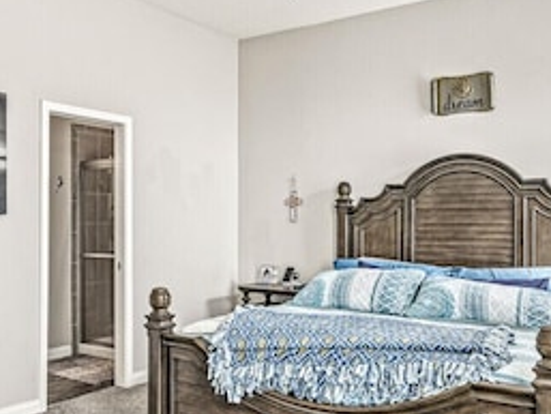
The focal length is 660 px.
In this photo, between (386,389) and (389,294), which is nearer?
(386,389)

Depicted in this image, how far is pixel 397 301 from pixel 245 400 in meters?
1.32

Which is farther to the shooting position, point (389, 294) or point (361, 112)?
point (361, 112)

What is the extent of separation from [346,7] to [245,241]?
2.16m

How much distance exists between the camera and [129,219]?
4.94 meters

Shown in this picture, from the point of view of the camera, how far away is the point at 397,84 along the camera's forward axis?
203 inches

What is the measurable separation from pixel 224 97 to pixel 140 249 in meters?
1.67

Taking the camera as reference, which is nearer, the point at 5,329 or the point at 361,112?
the point at 5,329

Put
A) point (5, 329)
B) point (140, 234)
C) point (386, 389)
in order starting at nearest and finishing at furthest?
point (386, 389), point (5, 329), point (140, 234)

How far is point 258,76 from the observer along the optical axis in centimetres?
592

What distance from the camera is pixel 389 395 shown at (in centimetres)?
274

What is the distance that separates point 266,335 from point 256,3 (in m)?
2.92

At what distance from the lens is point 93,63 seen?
4.67 meters

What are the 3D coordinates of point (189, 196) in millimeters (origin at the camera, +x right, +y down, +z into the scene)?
(-717, -86, 5481)

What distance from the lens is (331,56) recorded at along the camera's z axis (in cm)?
552

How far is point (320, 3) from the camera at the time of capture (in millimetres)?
5080

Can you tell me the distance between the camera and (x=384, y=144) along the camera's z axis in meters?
5.21

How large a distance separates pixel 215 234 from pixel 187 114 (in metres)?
1.06

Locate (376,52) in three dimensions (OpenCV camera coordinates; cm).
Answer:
(80, -122, 527)

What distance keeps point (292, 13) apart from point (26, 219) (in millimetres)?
2637

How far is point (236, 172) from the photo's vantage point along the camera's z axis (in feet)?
19.7

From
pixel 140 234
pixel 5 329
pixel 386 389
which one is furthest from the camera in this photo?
pixel 140 234

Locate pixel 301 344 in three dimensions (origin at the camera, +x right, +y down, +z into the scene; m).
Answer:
(0.12, 0.63, 3.00)
